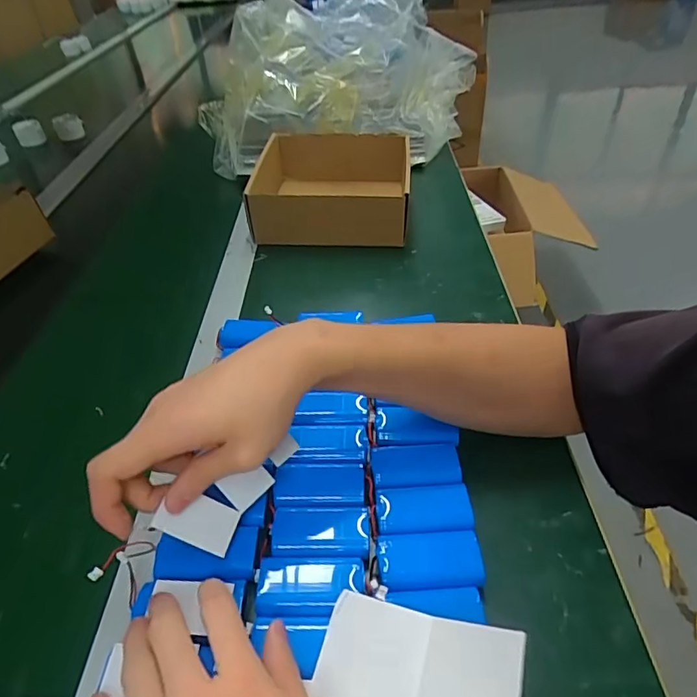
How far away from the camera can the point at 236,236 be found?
64.7 centimetres

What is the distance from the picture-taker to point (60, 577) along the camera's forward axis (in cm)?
35.1

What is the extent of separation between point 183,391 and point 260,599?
0.457 ft

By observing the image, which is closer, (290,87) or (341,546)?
(341,546)

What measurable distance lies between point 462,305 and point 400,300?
0.070m

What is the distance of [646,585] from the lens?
3.293 ft

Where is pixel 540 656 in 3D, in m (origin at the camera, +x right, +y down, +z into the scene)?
(0.114, 0.183, 0.297)

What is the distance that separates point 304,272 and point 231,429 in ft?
1.117

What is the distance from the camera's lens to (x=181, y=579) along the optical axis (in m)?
0.318

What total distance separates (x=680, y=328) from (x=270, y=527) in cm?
30.3

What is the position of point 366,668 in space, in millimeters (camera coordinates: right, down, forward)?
(10, 173, 270)

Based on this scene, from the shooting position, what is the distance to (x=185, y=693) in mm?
231

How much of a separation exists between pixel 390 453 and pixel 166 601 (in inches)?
7.12

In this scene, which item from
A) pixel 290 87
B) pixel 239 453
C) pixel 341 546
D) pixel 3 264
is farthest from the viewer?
pixel 290 87

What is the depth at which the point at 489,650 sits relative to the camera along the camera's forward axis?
251 mm

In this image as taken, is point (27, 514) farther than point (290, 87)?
No

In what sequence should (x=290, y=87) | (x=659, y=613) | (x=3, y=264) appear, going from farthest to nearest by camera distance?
(x=659, y=613) > (x=290, y=87) > (x=3, y=264)

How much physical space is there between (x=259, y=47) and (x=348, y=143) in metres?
0.241

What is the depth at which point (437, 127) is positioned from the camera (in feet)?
2.578

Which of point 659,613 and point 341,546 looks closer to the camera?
point 341,546

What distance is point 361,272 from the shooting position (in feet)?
1.967

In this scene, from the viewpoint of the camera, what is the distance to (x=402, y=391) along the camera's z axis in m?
0.345

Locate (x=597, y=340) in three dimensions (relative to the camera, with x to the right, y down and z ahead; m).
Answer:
(0.177, -0.006, 0.355)
